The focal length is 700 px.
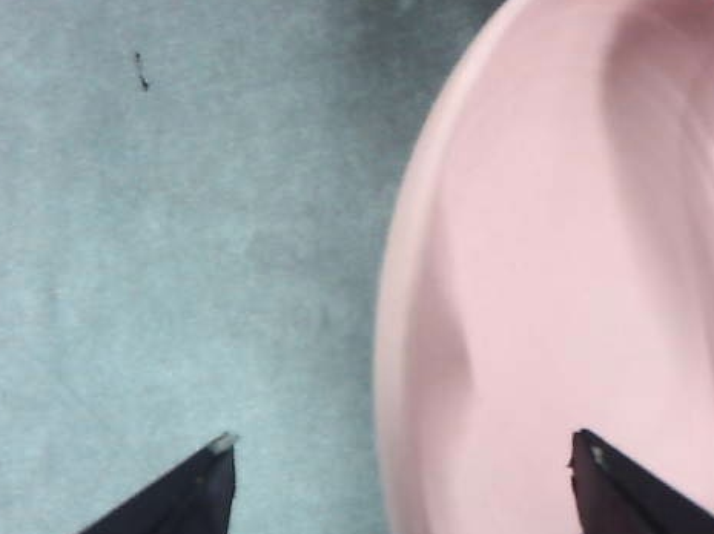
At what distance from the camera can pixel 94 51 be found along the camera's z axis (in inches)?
12.00

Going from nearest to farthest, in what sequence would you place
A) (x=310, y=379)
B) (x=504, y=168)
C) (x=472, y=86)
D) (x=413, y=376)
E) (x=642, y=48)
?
(x=413, y=376) < (x=472, y=86) < (x=504, y=168) < (x=642, y=48) < (x=310, y=379)

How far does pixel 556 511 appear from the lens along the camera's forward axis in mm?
171

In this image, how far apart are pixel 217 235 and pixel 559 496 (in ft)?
0.594

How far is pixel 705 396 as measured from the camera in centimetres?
22.6

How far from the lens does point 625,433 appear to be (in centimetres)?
20.5

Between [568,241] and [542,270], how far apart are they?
0.64 inches

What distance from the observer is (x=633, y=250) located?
0.215 metres

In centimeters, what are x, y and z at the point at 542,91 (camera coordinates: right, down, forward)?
(4.7, -4.5, 17.7)

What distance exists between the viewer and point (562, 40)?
0.173 m

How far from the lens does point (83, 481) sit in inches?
12.72

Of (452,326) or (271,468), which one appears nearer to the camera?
(452,326)

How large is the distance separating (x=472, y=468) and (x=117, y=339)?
0.207 meters

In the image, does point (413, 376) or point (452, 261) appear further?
point (452, 261)

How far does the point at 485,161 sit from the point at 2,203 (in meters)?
0.245

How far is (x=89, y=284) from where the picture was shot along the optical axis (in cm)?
31.4

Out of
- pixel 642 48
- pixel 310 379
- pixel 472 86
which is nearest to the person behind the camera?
pixel 472 86

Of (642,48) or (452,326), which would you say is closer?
(452,326)

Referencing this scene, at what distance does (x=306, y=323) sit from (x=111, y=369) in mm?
93

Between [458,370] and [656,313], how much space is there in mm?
101

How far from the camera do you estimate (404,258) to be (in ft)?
0.403

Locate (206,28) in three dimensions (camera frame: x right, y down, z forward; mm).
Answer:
(-61, -97, 292)

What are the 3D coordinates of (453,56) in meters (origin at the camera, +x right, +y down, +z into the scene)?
(0.037, -0.081, 0.268)
